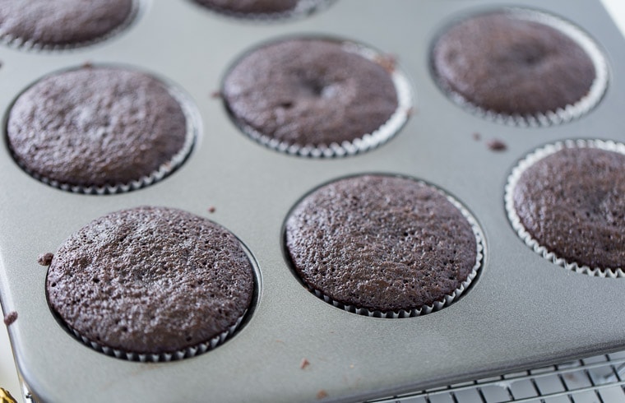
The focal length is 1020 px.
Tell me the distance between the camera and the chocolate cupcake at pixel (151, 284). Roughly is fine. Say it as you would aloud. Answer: thirteen inches
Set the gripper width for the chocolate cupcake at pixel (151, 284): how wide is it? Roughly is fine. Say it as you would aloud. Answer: three inches
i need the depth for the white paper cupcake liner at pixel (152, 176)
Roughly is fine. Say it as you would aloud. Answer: fifteen inches
